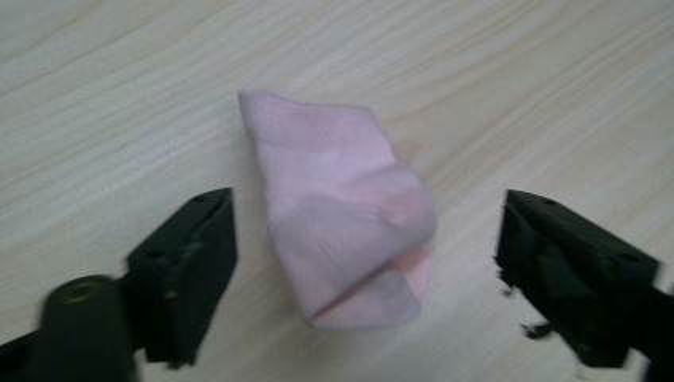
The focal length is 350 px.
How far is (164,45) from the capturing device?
0.158m

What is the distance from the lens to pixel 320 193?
0.123 m

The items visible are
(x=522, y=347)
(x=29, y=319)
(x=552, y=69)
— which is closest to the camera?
(x=29, y=319)

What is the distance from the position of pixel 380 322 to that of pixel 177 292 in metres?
0.068

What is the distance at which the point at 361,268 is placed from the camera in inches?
4.11

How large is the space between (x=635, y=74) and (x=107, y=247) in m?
0.281

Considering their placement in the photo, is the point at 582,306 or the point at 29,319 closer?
the point at 582,306

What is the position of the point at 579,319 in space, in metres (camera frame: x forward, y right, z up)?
(0.068, 0.048, -0.025)

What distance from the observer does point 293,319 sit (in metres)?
0.149

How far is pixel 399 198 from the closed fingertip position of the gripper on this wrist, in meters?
0.015

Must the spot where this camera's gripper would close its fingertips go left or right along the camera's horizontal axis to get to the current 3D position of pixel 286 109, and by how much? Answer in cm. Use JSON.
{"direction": "left", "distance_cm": 2.9}

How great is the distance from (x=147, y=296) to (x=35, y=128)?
0.131 metres

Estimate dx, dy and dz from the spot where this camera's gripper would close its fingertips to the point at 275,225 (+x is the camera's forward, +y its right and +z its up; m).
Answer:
(0.004, -0.030, -0.004)

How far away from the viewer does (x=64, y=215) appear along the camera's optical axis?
0.468 ft

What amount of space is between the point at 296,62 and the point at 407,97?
0.186ft

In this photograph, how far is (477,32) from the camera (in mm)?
181

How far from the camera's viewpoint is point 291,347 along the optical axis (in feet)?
0.484

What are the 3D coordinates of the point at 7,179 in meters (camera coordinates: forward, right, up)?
(0.142, -0.136, 0.005)

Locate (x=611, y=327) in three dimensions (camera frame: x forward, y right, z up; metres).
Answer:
(0.064, 0.051, -0.025)

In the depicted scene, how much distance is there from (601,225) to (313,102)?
0.158 meters

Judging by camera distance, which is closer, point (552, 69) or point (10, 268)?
point (10, 268)

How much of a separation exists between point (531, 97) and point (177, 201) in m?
0.182

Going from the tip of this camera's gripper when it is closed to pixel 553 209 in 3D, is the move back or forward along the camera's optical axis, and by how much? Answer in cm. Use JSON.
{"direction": "back", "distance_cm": 3.2}

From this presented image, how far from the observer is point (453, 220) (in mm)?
165

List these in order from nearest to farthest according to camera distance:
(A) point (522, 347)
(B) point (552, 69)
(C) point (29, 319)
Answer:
(C) point (29, 319) → (A) point (522, 347) → (B) point (552, 69)

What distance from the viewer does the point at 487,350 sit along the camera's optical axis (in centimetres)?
15.8

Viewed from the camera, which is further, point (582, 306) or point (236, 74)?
point (236, 74)
